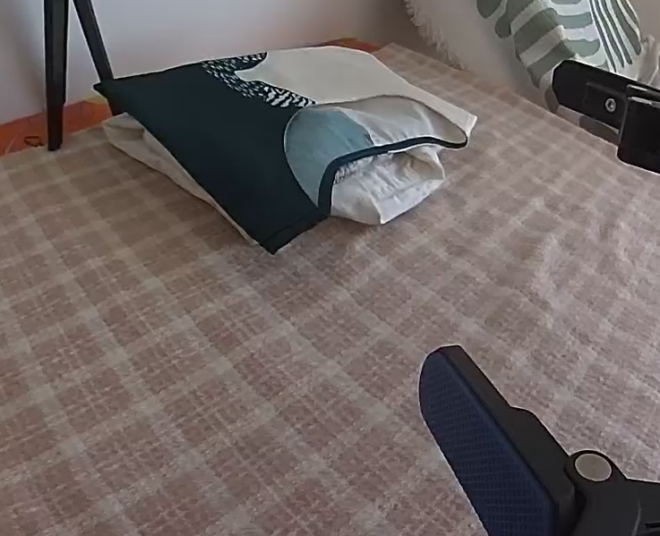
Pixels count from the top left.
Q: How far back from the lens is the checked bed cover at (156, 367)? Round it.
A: 0.29 metres.
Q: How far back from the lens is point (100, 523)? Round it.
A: 0.21 metres.
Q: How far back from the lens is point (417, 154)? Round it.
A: 0.46 metres.
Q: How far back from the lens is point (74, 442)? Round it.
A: 0.24 metres.
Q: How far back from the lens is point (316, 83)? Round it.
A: 0.48 metres.
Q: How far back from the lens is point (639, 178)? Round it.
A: 0.55 metres.
